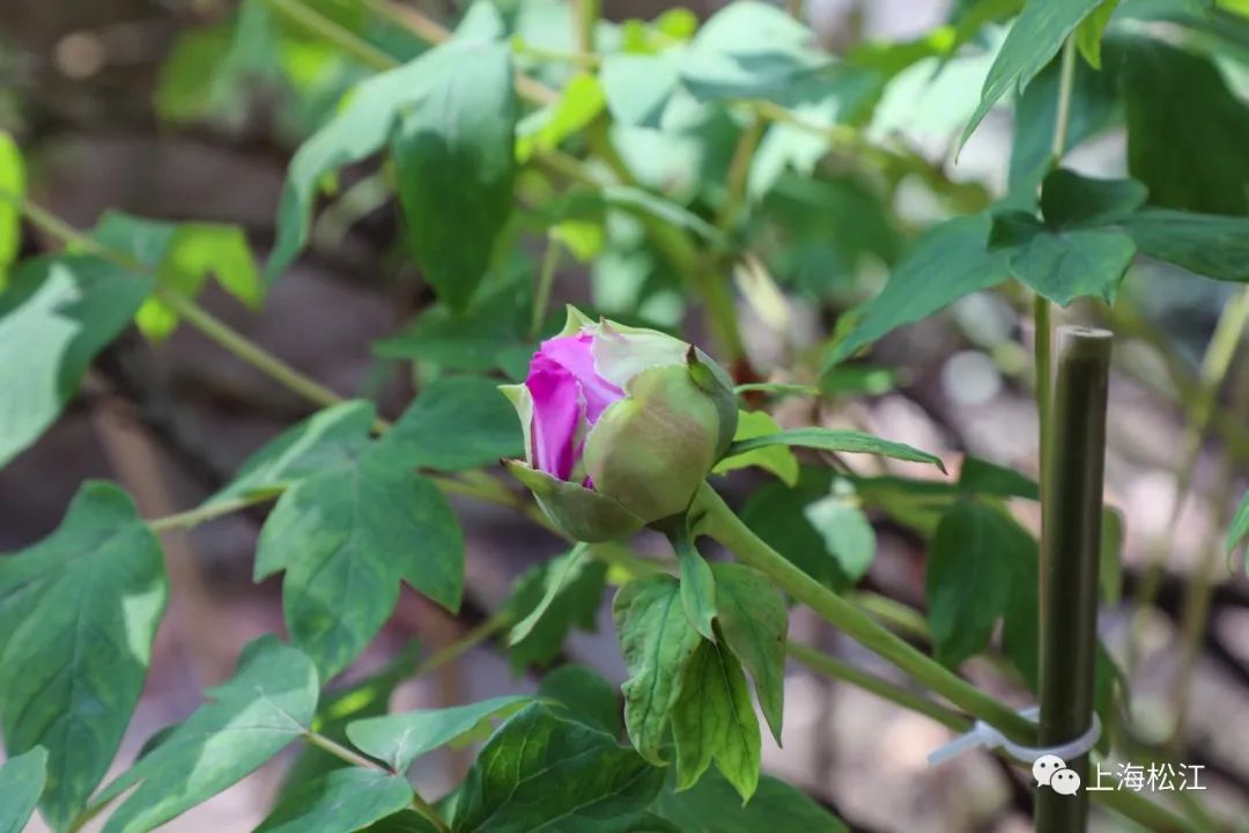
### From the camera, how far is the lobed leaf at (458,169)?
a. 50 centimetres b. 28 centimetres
a. 50 centimetres

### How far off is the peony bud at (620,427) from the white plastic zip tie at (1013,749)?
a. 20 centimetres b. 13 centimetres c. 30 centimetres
b. 13 centimetres

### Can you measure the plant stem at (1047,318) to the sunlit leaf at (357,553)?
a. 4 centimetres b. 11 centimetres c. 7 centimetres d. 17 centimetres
d. 17 centimetres

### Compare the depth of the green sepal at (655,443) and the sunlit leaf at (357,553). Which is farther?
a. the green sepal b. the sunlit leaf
b. the sunlit leaf

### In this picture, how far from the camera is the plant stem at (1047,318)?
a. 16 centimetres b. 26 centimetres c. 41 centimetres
c. 41 centimetres

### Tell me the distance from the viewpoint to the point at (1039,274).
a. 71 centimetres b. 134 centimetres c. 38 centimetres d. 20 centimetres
c. 38 centimetres

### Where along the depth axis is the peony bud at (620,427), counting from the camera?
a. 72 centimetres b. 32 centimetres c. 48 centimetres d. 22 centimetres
b. 32 centimetres

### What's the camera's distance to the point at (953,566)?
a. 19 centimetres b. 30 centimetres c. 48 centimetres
c. 48 centimetres

